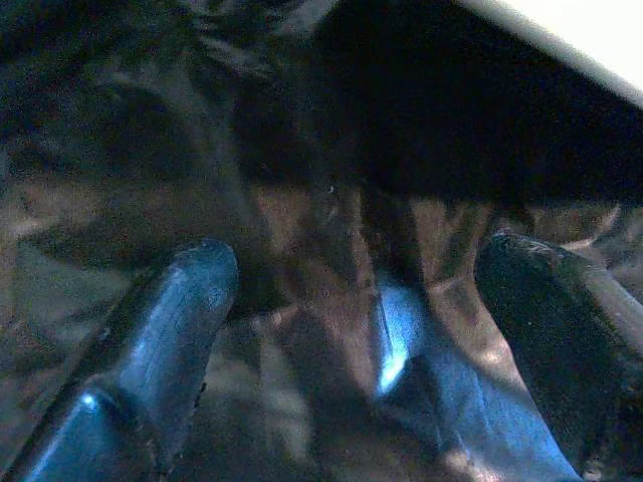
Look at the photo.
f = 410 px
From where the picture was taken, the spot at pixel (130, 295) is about 70 millimeters away.
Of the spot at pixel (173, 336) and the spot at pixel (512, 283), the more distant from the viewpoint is the spot at pixel (512, 283).
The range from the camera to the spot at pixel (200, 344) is 75 millimeters.
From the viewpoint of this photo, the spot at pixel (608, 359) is 60 millimeters away.
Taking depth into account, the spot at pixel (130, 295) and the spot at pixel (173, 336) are 12 millimeters apart.
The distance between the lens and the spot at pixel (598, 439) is 62 millimeters.
